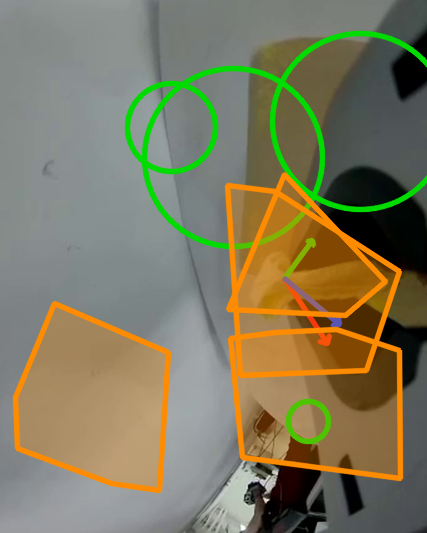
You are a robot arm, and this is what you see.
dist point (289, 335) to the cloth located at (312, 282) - 0.141m
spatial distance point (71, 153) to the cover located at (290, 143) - 0.148m
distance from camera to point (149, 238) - 0.186m
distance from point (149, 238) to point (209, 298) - 0.125m
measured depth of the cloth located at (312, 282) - 0.103m
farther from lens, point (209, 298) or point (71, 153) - point (209, 298)
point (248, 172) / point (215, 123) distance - 0.078m
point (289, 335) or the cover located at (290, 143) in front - the cover located at (290, 143)
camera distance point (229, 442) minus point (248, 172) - 0.700m
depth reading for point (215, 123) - 0.147m
